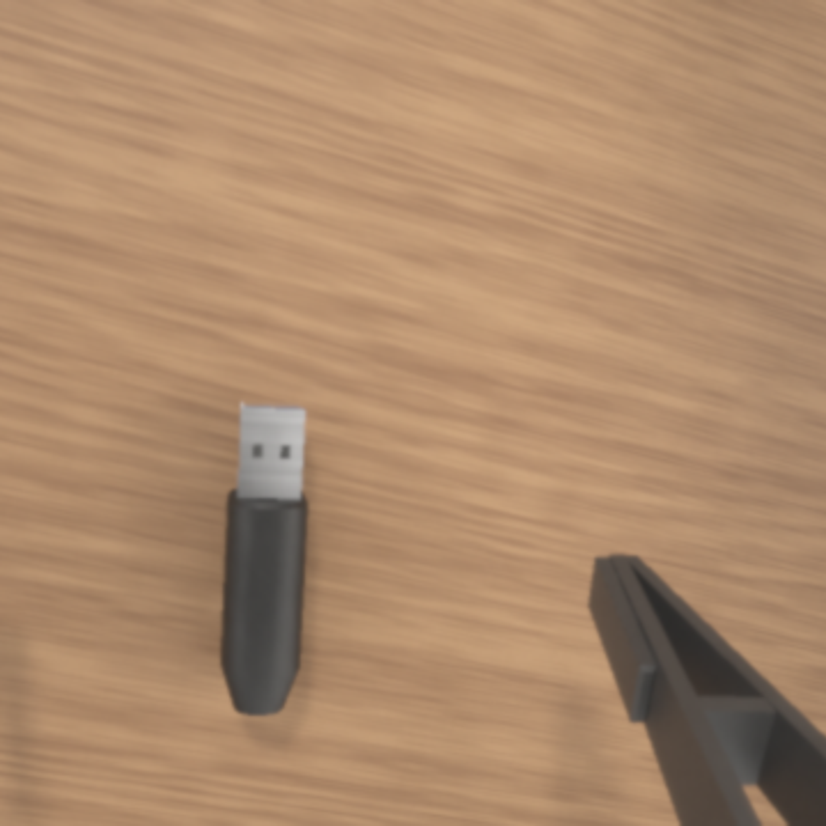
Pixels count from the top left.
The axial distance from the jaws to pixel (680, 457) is 3.4 centimeters.
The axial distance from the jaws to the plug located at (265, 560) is 0.8 centimeters.
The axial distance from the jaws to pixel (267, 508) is 1.0 centimeters.
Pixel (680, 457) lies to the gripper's right.
